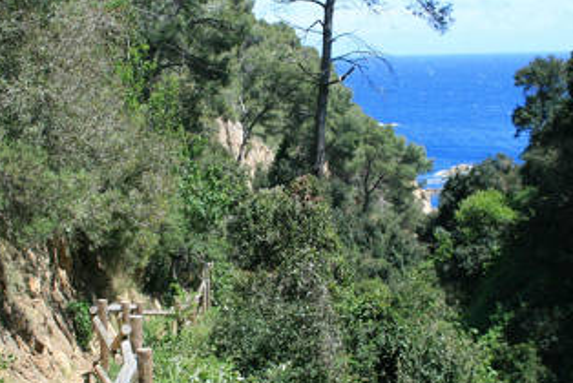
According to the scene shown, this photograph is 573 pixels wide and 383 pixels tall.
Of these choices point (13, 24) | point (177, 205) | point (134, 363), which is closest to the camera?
point (134, 363)

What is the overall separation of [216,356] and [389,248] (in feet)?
87.6

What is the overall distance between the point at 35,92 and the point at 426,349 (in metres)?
8.11

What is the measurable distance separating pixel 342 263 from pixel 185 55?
1205cm

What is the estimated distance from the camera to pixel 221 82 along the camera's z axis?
92.3 feet

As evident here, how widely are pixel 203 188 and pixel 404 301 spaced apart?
20.2 feet

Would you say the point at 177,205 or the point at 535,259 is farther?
the point at 535,259

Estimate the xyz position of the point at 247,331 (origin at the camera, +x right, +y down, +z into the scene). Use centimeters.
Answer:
(-53, 188, 1033)

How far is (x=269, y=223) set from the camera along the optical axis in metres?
14.7

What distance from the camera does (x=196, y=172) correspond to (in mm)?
19520

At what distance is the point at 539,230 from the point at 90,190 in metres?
15.7

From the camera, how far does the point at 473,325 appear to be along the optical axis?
24936 millimetres

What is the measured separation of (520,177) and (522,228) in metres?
11.1

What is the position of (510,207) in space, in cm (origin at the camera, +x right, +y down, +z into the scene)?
(949, 68, 3311)

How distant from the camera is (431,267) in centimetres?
3156

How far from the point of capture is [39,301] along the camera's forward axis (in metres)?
11.8

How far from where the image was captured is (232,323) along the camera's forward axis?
10469mm

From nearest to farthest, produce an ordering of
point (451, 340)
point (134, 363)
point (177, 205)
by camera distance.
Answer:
point (134, 363)
point (451, 340)
point (177, 205)

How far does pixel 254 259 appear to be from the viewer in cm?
1474

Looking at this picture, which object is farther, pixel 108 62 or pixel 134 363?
pixel 108 62

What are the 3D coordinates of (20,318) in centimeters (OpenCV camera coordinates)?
(-373, 178, 1076)

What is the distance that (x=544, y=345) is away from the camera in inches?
775
